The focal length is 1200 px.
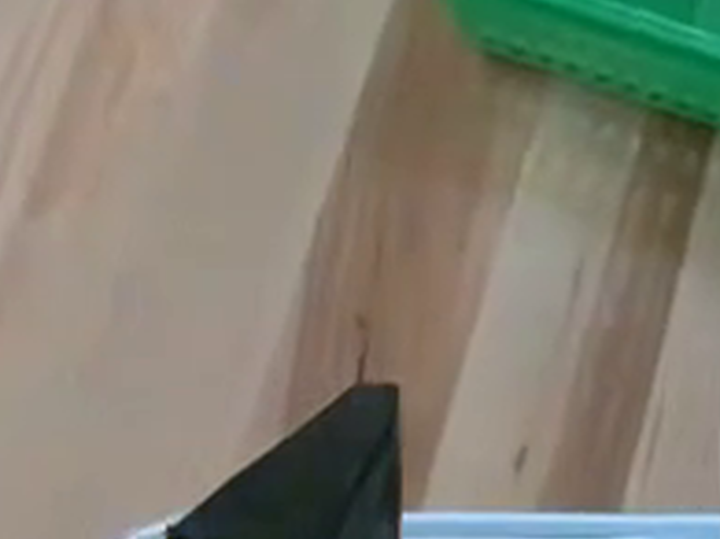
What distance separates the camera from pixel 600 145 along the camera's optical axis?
11.61 inches

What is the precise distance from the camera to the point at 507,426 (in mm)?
280

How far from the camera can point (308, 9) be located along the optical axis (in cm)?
30.9

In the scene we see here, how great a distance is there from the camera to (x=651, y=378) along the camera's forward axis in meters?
0.28

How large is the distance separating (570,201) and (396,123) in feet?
0.16

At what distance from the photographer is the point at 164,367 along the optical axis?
0.949 feet

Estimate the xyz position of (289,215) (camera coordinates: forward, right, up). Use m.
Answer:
(0.296, -0.016, 0.013)

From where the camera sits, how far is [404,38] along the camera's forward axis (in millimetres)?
305

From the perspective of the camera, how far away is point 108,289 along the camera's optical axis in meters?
0.29

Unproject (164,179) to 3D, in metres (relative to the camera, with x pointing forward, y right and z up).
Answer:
(0.301, -0.048, 0.022)

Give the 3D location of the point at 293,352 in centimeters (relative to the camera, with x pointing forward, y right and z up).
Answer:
(28.8, -1.5, -2.0)

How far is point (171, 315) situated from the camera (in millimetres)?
292

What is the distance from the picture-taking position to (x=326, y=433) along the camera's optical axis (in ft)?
0.31
